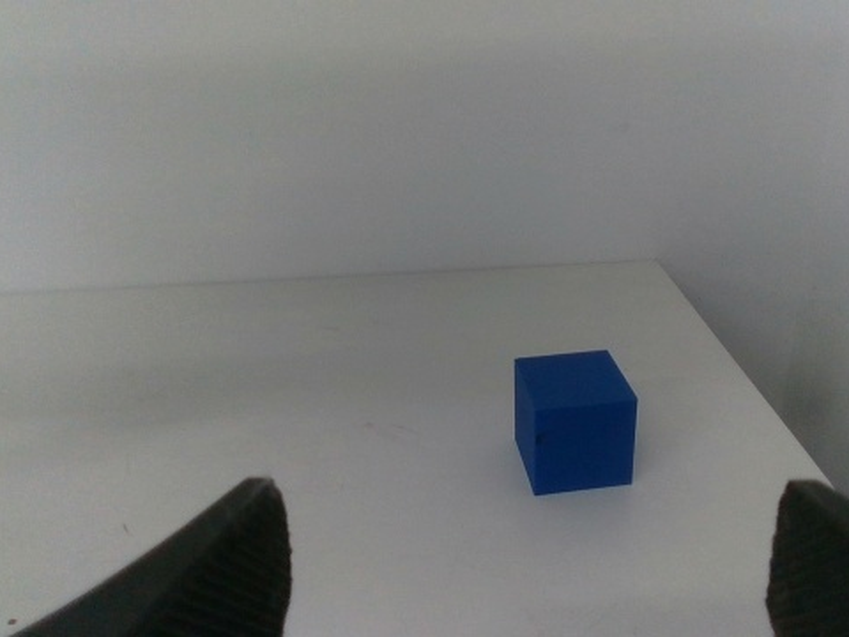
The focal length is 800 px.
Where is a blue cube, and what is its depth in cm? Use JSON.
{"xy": [575, 399], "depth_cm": 38.4}
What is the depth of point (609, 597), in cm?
33.9
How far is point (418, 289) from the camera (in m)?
0.635
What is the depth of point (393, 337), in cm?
55.9
